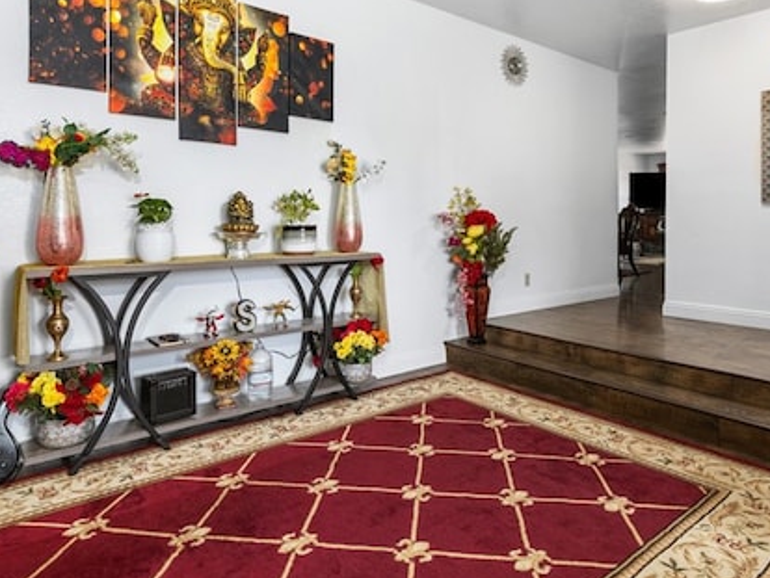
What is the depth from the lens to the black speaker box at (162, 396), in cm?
271.5
